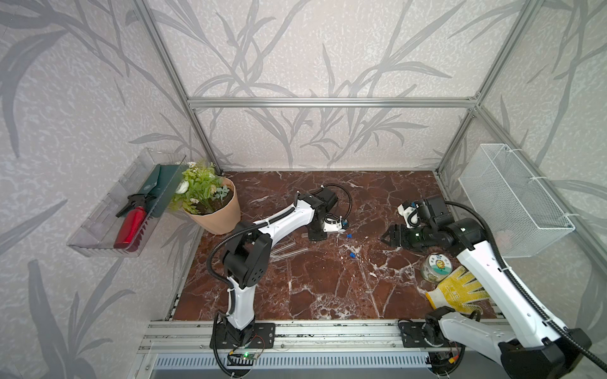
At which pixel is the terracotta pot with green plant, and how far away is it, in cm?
(211, 202), 95.4 cm
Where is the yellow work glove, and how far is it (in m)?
(452, 292), 0.833 m
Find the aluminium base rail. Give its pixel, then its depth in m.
(379, 339), 0.748 m
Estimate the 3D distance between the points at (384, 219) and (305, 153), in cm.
50.5
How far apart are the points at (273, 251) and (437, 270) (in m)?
0.605
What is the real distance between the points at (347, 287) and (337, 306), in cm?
7.4
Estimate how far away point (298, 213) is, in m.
0.611
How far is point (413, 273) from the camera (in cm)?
88.4
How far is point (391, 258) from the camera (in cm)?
92.3
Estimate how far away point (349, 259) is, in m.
0.920
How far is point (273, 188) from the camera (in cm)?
115.4
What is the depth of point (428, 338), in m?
0.714
